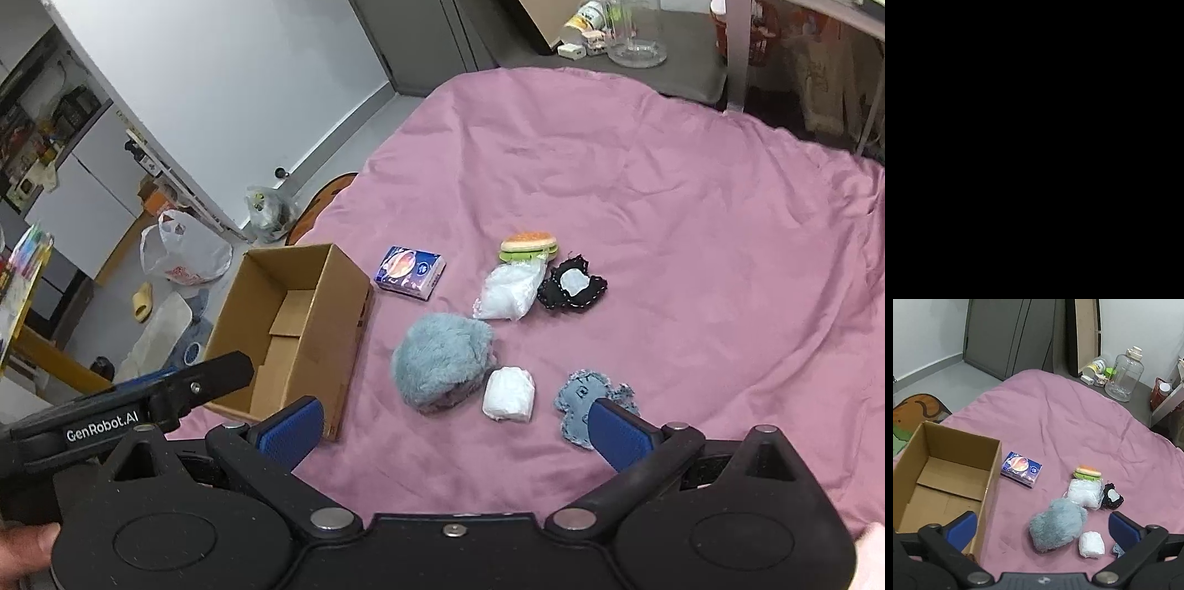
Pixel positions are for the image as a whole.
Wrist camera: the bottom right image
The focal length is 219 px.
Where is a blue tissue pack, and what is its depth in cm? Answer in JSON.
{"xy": [1021, 472], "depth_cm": 42.2}
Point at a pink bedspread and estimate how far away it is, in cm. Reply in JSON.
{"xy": [1075, 418], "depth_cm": 59.7}
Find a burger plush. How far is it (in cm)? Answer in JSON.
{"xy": [1087, 472], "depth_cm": 45.2}
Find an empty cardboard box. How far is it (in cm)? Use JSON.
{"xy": [937, 477], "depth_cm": 38.0}
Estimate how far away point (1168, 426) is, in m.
1.096
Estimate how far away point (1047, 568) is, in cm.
33.2
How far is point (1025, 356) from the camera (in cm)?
131.6
